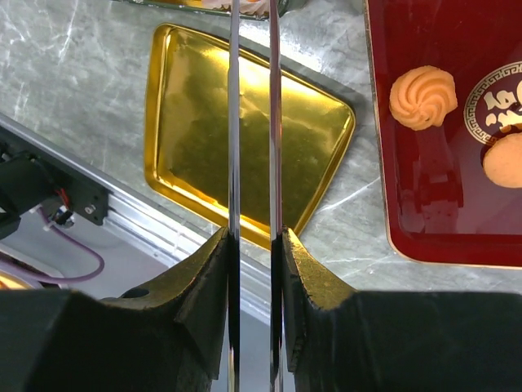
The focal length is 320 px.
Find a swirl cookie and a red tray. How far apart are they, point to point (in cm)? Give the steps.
Swirl cookie: pixel (422, 95), depth ≈ 20.4 cm
Red tray: pixel (450, 216), depth ≈ 25.4 cm
Difference in the image plane ≈ 9.3 cm
Depth difference = 25.4 - 20.4 = 5.0 cm
Total distance = sqrt(difference in the image plane^2 + depth difference^2) = sqrt(9.3^2 + 5.0^2) = 10.6 cm
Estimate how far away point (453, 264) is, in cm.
26.2
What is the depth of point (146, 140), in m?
0.317
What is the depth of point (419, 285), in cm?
30.6
